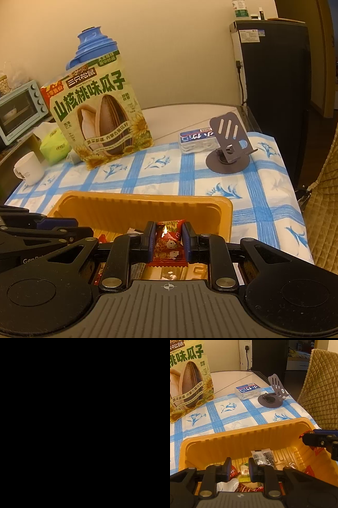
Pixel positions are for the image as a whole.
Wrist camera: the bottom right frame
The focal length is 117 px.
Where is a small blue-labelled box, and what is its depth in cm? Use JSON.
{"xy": [248, 390], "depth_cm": 38.6}
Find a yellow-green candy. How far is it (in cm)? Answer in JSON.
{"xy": [244, 472], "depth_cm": 21.9}
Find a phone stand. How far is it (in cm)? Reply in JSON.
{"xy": [272, 398], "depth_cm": 39.6}
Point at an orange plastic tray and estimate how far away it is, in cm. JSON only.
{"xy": [243, 439], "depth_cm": 22.4}
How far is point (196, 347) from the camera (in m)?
0.247
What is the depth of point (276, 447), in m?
0.255
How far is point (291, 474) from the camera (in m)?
0.080
